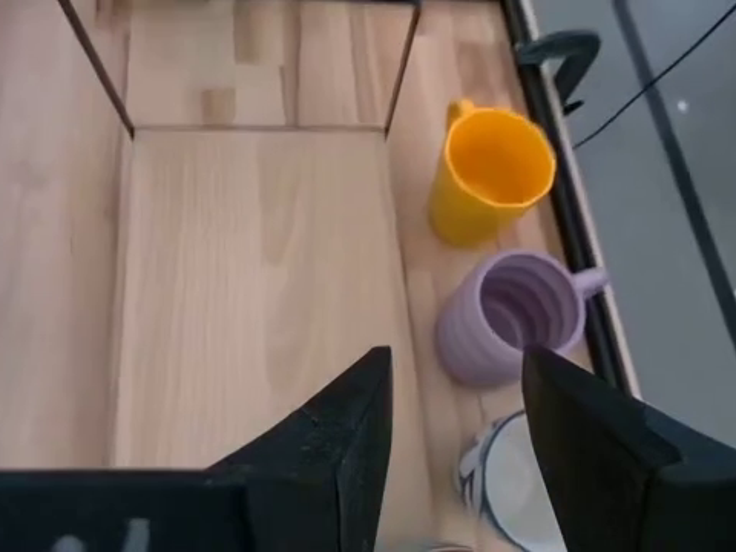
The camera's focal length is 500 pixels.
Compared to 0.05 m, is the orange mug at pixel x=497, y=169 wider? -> yes
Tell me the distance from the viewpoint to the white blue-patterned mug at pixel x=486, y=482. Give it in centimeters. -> Approximately 29.6 cm.
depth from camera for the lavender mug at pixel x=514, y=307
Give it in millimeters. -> I'd say 388 mm.
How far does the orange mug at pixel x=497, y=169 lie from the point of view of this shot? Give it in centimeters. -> Maybe 42.8 cm.
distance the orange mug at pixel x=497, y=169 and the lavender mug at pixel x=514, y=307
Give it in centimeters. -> Somewhere around 12.3 cm.
